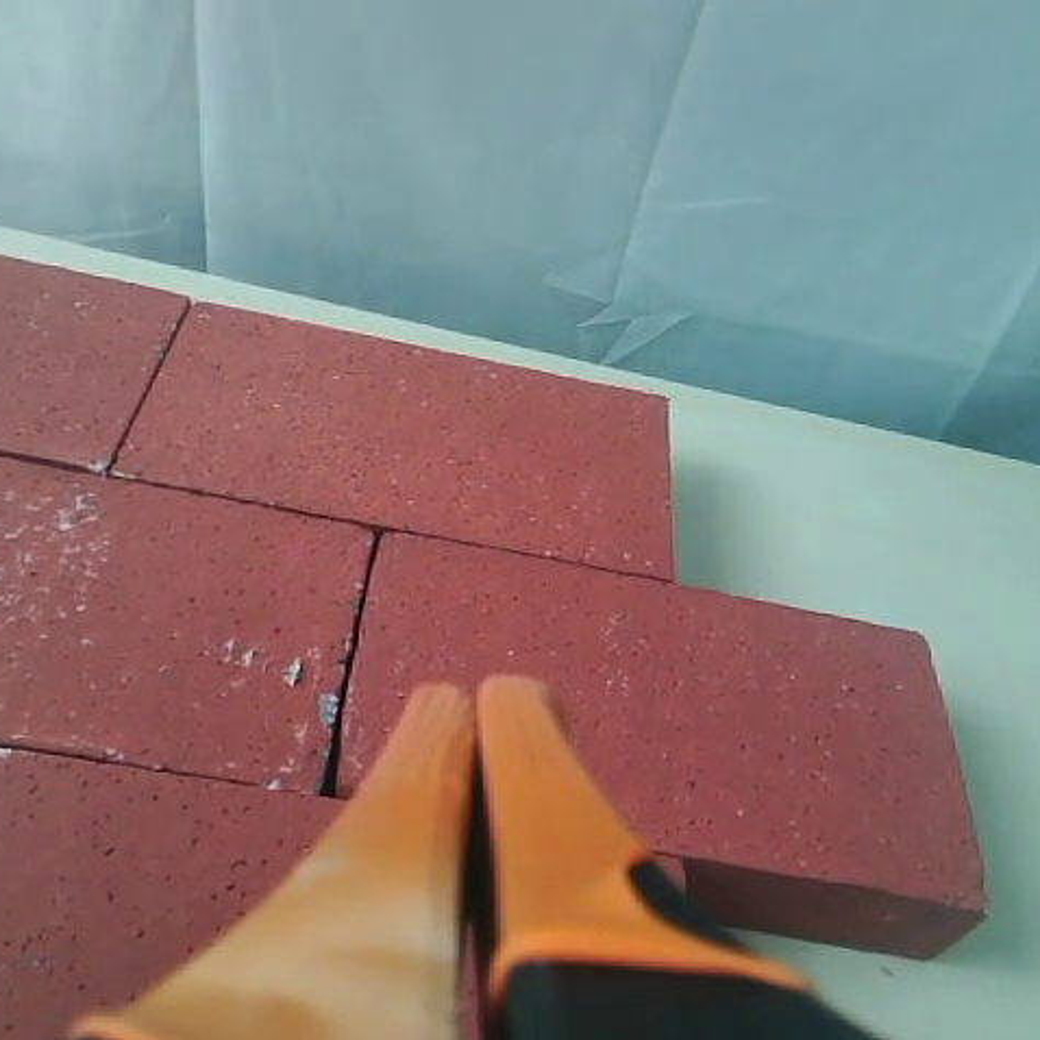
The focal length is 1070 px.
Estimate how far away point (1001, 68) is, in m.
0.495
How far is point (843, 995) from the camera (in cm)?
40.0
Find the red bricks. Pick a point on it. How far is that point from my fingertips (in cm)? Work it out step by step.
Where the fingertips would meet: pixel (482, 760), depth ≈ 12.0 cm
Red bricks: pixel (447, 444), depth ≈ 48.2 cm
Forward = object depth − fingertip depth = 48.2 − 12.0 = 36.2 cm
Right of the fingertips ≈ -1.8 cm
Down from the fingertips ≈ -4.6 cm
Total distance = √(forward² + right² + down²) = √(36.2² + (-1.8)² + (-4.6)²) = 36.5 cm
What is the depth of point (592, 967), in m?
0.067
